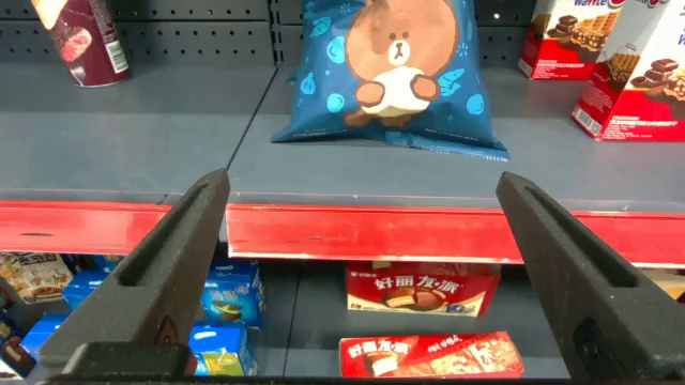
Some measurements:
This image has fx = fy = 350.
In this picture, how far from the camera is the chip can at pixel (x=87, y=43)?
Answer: 39.9 cm
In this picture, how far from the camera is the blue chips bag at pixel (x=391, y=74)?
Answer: 27.1 cm
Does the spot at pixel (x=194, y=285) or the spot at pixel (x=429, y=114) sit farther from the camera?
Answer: The spot at pixel (x=429, y=114)
